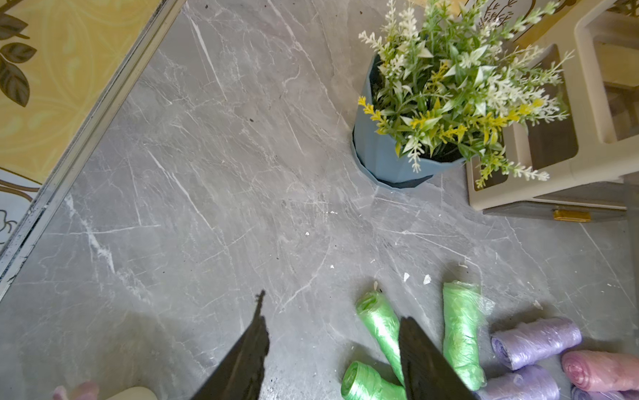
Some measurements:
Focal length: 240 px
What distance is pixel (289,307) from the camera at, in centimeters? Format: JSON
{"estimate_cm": 29.3}

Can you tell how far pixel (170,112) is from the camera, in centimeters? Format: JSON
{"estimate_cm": 32.4}

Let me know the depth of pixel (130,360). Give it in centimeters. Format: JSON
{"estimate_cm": 26.8}

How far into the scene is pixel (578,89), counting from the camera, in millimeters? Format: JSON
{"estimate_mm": 204}

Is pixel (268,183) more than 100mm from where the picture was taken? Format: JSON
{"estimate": true}

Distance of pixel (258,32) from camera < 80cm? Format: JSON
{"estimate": true}

